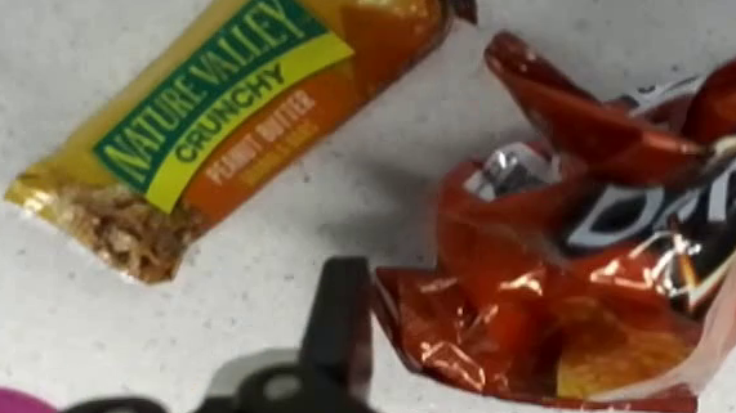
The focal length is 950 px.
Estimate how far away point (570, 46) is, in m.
0.242
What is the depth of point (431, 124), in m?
0.253
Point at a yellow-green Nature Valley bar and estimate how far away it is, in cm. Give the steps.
Location: (232, 89)
Edge pixels: (182, 35), (299, 158)
Apparent size = √((299 − 182)² + (158 − 35)²) = 170 px
True size ≈ 4.1 cm
Distance = focal length × true size / apparent size = 950 × 4.1 / 170 = 22.9 cm
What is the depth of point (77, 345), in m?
0.291
